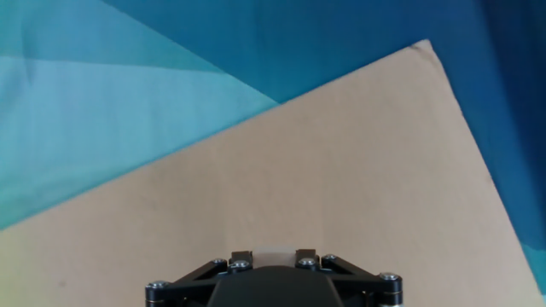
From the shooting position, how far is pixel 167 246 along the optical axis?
351 millimetres

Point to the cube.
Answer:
(271, 255)

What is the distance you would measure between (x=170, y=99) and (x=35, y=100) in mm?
120

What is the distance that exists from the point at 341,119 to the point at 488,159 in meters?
0.147

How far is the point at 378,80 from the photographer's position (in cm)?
36.2

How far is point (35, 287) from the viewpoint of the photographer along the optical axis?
1.129ft

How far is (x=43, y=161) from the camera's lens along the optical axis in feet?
1.144

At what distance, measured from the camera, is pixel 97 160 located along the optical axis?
1.153 feet

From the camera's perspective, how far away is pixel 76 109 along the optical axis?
0.351 metres

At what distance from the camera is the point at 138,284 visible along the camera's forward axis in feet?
1.144

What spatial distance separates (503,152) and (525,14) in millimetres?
129

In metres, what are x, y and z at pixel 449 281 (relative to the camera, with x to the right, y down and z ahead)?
(0.162, 0.115, 0.363)

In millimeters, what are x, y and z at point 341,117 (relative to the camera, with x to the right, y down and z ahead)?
(61, -39, 359)

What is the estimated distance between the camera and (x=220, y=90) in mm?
358

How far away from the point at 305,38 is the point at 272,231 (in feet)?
0.599
